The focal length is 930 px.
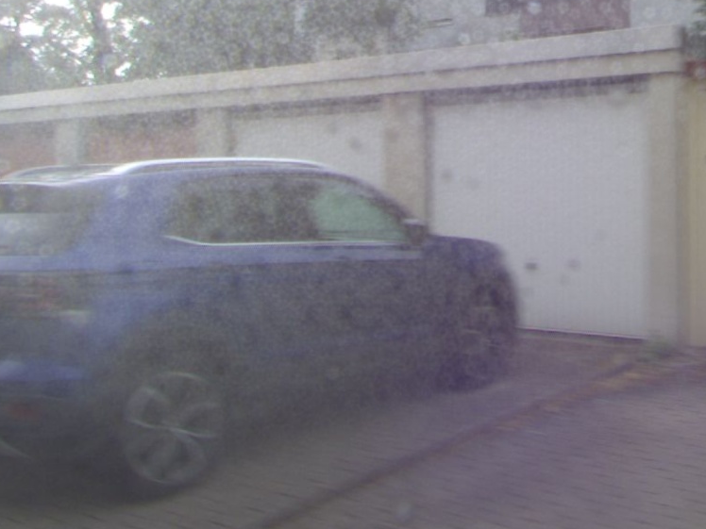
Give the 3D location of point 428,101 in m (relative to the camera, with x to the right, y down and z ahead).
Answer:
(0.77, -1.58, 9.37)

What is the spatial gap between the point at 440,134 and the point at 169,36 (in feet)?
65.9

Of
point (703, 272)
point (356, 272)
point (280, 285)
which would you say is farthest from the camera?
point (703, 272)

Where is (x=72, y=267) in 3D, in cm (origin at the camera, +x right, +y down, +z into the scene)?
(-121, 0, 448)

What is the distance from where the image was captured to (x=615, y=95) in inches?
314

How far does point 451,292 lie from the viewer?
6217 millimetres

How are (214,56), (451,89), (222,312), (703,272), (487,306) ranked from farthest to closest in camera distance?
1. (214,56)
2. (451,89)
3. (703,272)
4. (487,306)
5. (222,312)

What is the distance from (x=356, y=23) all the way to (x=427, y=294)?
2508 cm

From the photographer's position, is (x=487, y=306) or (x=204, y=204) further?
(x=487, y=306)

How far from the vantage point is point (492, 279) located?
660 centimetres

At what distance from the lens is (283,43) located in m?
27.9

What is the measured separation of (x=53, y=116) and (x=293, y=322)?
9.68 metres

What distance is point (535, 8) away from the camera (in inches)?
1191

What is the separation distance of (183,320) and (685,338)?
4652mm

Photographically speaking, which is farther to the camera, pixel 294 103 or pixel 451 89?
pixel 294 103

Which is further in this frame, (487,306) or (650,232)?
(650,232)

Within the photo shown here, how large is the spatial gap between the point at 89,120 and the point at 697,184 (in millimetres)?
8877

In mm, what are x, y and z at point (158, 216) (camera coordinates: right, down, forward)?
(-925, -236, 4803)

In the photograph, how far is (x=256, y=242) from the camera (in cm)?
518

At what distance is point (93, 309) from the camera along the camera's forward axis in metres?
4.47

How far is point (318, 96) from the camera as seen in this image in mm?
10285

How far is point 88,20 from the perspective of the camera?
34237mm

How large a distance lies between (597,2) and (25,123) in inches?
777
